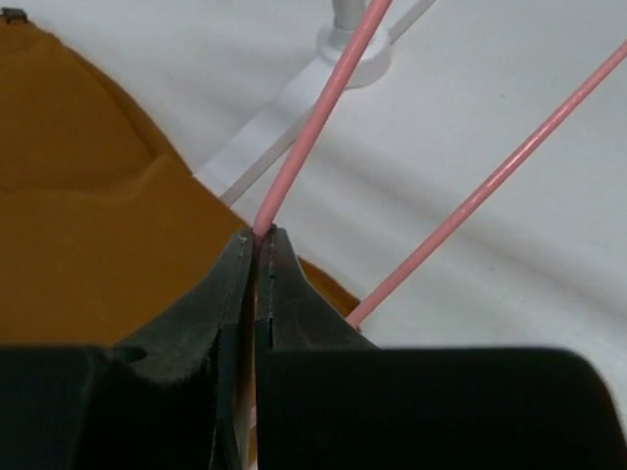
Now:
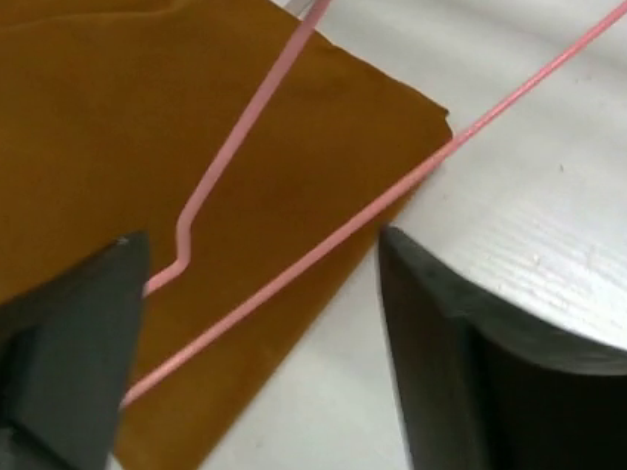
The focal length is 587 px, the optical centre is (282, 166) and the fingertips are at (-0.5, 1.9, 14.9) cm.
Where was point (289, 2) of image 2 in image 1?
[226, 191]
